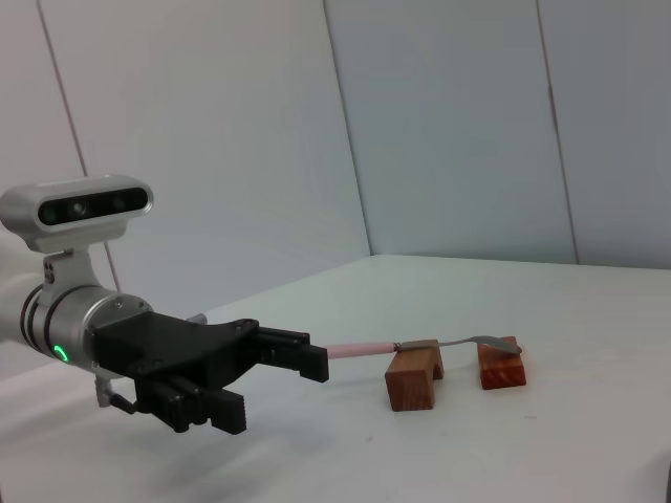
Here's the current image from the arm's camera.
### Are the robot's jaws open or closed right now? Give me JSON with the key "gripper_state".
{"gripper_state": "open"}

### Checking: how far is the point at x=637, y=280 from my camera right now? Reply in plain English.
Maybe 65.4 centimeters.

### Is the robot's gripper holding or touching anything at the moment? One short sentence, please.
It doesn't appear to be holding anything, though one finger is right by the end of a pink handle.

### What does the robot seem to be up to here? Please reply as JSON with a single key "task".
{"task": "reaching toward a pink-handled utensil resting across wooden blocks, apparently to pick it up"}

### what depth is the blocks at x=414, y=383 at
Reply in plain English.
About 46.1 centimeters from the camera.

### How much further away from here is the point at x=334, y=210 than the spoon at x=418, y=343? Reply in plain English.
Depth difference is 52.6 centimeters.

